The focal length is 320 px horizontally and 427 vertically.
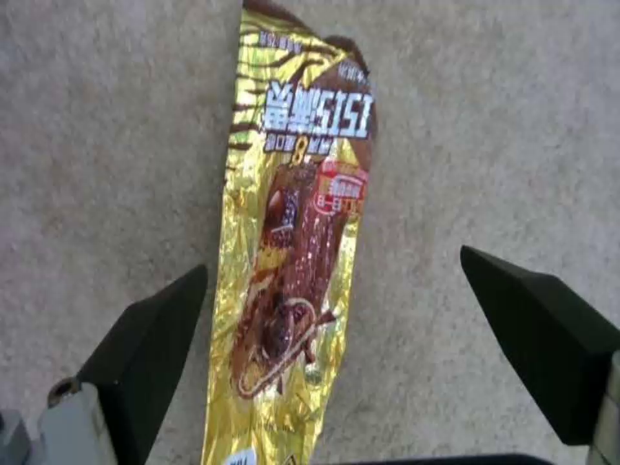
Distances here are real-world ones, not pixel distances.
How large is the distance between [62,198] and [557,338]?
0.562 ft

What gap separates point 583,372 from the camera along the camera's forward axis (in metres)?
0.073

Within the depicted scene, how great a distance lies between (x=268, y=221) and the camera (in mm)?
137

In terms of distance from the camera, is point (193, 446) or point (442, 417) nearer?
point (193, 446)

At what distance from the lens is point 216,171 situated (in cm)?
14.3

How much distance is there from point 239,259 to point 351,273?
0.053 metres

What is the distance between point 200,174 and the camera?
0.462ft

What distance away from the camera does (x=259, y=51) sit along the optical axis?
0.133 m

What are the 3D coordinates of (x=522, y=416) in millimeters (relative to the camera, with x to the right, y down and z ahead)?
(135, 89, 200)

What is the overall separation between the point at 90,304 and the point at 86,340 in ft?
0.037

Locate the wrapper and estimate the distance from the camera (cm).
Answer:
[290, 258], 14.1 cm

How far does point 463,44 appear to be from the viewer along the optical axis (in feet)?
0.582

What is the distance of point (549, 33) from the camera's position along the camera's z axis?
19.4cm

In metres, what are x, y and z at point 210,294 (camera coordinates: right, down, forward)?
(-0.045, 0.022, 0.146)

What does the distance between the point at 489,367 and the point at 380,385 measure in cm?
7.3

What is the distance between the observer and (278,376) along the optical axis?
14.1cm

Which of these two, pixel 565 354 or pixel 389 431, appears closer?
pixel 565 354

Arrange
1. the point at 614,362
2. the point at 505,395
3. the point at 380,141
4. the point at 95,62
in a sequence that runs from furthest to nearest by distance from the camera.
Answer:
the point at 505,395
the point at 380,141
the point at 95,62
the point at 614,362
